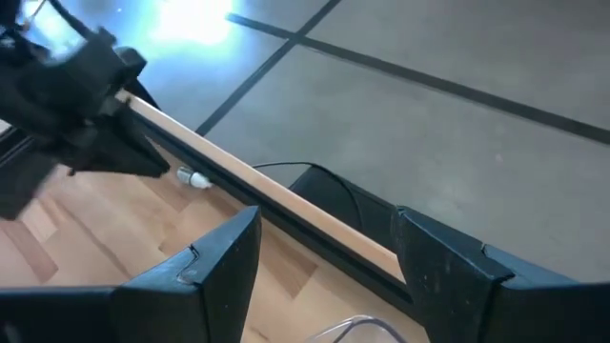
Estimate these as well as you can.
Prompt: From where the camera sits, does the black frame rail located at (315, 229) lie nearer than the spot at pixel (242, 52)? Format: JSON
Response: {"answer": true}

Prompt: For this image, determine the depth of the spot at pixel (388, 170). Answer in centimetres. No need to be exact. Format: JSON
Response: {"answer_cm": 127}

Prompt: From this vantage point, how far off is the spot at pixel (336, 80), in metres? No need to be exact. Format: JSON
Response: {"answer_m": 1.61}

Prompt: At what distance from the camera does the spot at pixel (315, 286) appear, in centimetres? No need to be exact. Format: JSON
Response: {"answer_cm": 30}

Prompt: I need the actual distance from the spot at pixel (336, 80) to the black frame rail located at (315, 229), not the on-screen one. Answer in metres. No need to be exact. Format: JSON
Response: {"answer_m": 1.40}

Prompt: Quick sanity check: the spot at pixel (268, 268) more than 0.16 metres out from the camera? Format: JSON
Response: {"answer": true}

